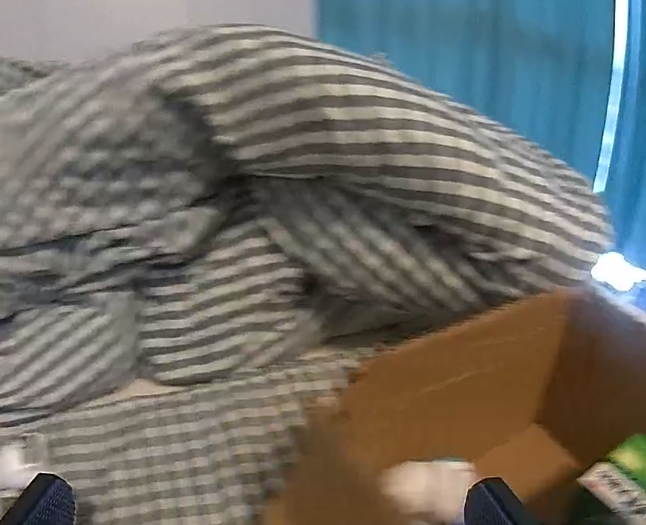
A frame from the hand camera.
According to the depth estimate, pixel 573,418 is 36.9 centimetres from the camera.
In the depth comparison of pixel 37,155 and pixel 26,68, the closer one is pixel 37,155.
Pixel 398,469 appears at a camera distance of 30.2 centimetres.
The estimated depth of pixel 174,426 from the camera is 40.7 centimetres.
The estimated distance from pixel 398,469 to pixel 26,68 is 58.9 centimetres.
